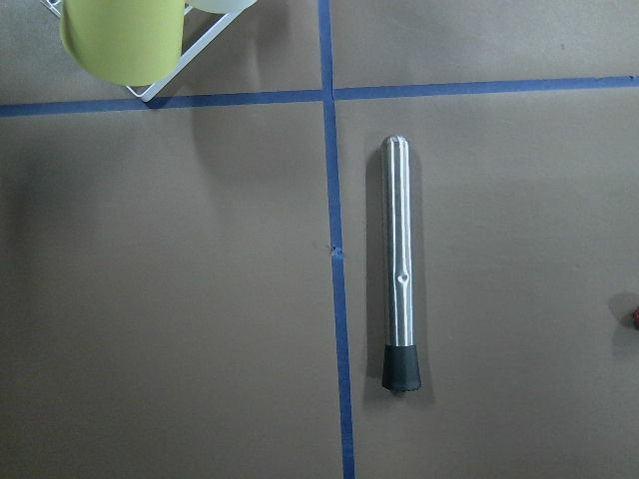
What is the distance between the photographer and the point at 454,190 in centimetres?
39.7

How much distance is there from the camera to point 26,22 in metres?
0.387

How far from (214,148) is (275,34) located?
110mm

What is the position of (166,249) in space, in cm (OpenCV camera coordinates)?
(-12.9, 0.7, 39.0)

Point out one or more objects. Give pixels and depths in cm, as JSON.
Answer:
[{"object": "steel muddler", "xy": [400, 269], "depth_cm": 37.5}]

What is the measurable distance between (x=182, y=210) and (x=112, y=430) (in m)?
0.193

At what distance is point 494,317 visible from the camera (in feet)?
1.304

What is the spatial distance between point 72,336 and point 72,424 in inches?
2.89

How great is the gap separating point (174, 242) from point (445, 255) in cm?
23.0

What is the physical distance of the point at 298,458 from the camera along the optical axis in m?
0.392

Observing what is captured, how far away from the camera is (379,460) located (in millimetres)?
394

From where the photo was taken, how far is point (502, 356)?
0.398 metres

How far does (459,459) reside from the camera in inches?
15.58

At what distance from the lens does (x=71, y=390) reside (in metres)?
0.386

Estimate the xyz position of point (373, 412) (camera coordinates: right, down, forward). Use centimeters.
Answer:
(4.6, 14.5, 39.4)
